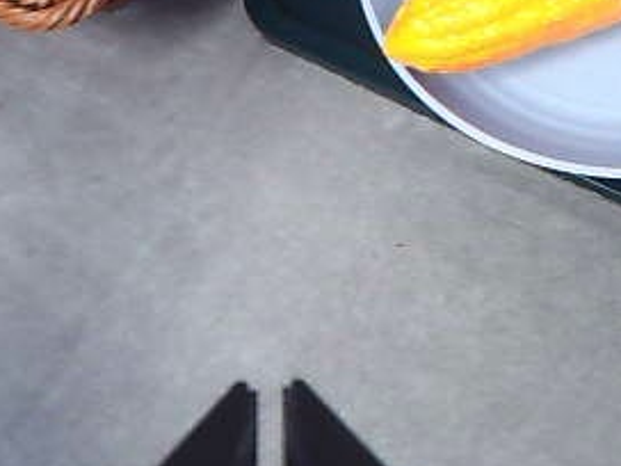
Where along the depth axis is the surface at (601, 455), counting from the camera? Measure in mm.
335

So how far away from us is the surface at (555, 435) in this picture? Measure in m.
0.341

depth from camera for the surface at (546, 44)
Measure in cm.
34.8

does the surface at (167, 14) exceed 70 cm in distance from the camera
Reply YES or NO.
NO

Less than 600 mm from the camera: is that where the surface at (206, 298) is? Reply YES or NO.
YES

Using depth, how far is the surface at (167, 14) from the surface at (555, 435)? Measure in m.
0.226

